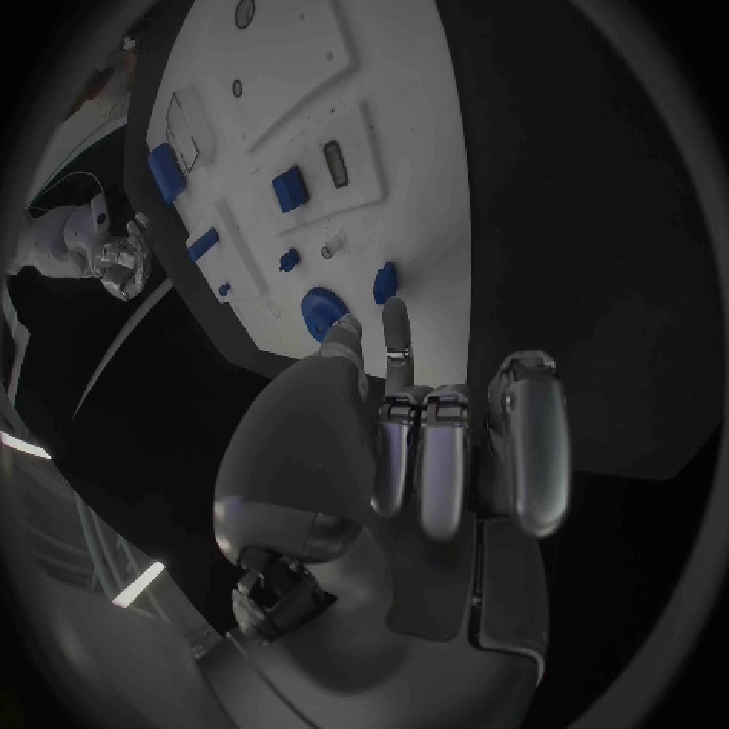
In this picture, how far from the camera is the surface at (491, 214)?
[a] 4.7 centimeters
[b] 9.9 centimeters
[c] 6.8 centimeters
[b]
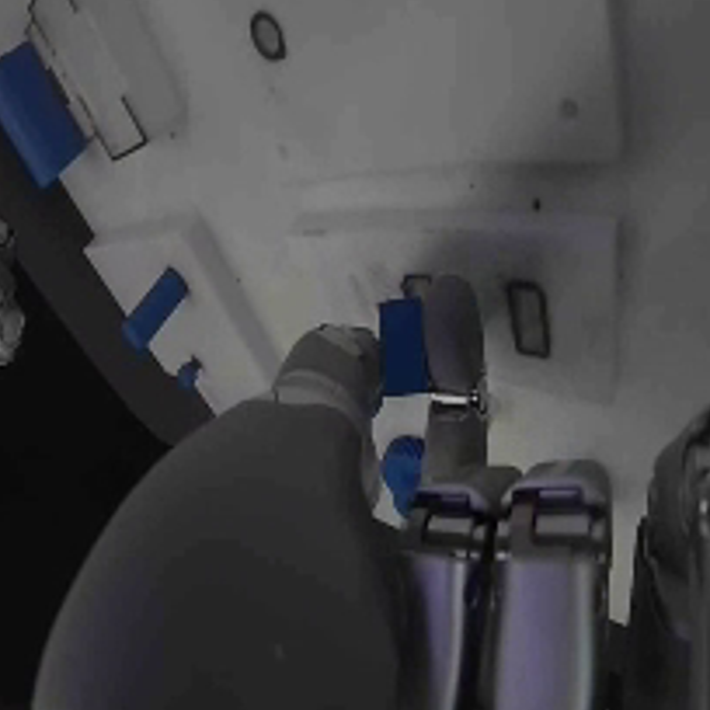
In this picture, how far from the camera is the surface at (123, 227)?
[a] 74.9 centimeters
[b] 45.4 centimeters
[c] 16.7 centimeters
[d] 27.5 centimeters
[d]
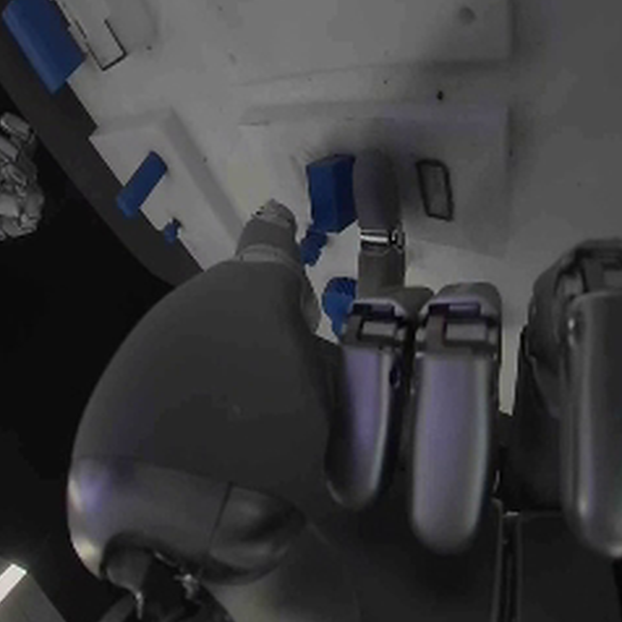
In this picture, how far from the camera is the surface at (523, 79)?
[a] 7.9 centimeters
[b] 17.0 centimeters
[a]
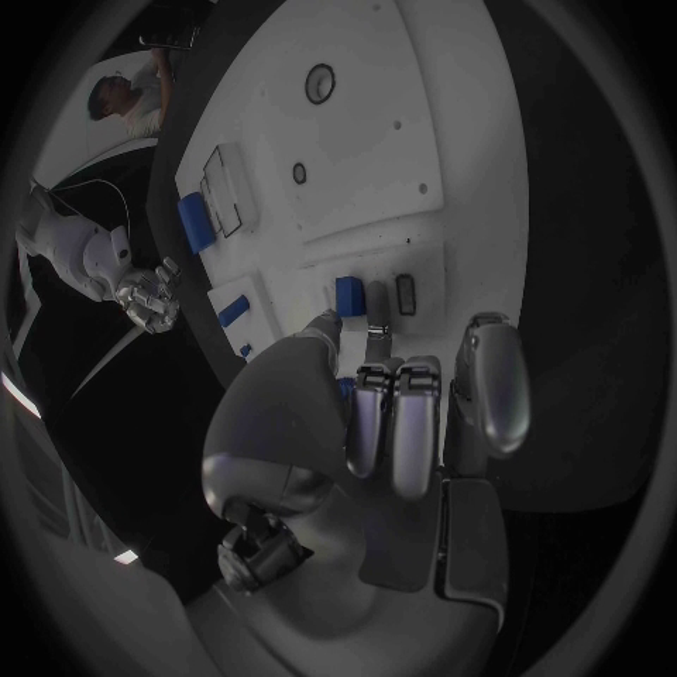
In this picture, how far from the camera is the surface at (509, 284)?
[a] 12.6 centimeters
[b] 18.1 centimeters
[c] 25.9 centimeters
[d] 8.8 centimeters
[d]
